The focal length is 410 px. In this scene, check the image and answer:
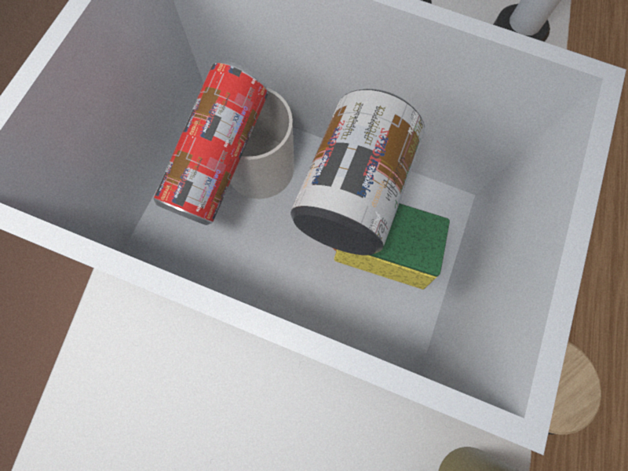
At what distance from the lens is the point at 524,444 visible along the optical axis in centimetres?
21.7

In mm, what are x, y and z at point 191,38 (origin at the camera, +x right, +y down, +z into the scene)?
(-126, -202, 421)

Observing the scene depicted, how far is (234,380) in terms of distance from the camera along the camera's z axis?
43.1 cm

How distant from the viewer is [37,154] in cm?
29.4

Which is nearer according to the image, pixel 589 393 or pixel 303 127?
pixel 589 393

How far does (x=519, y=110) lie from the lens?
1.112 ft

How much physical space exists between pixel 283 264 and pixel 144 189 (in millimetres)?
176

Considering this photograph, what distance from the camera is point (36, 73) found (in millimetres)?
271

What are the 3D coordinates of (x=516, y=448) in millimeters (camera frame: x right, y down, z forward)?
(207, 219, 420)

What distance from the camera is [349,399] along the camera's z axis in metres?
0.428

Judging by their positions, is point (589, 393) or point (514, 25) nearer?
point (589, 393)

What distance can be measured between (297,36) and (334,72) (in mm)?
48

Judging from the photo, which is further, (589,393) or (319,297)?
(319,297)

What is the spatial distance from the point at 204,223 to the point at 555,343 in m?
0.267

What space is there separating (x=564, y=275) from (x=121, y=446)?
42.4cm

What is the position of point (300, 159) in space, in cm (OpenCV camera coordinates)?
(-1.7, -9.2, 49.7)

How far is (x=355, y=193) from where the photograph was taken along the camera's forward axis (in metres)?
0.277

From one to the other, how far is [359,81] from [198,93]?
21.3 cm

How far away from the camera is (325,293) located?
0.453 meters

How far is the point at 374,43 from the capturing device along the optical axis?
0.333 meters

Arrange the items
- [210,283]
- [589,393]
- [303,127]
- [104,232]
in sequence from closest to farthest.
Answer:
[589,393]
[104,232]
[210,283]
[303,127]

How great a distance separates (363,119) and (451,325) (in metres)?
0.219

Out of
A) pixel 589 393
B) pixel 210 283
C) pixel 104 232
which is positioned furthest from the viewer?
pixel 210 283
